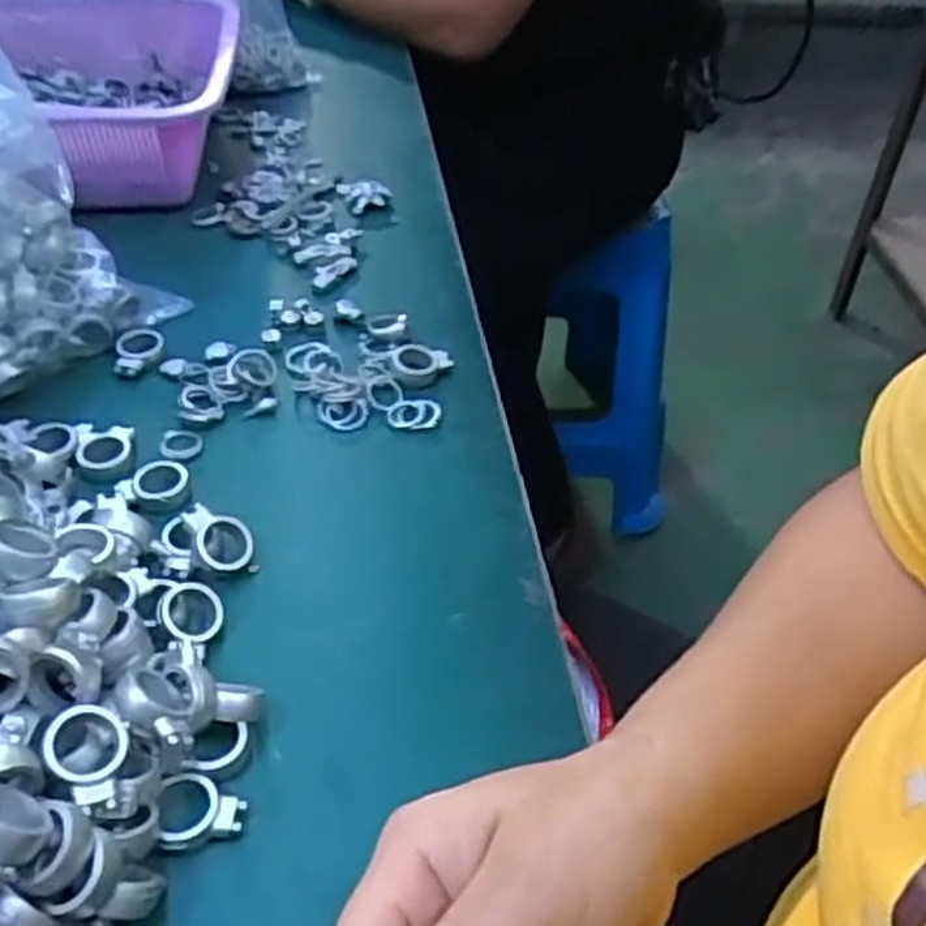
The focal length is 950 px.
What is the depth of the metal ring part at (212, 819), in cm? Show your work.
Edge pixels: (160, 826), (243, 826)
Physical size ≈ 3.0 cm
Apparent size = 243 - 160 = 83 px
Depth = focal length · physical size / apparent size = 950 · 3.0 / 83 = 34.3 cm
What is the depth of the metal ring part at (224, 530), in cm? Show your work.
Edge pixels: (192, 539), (253, 539)
Physical size ≈ 2.7 cm
Apparent size = 253 - 192 = 61 px
Depth = focal length · physical size / apparent size = 950 · 2.7 / 61 = 42.0 cm
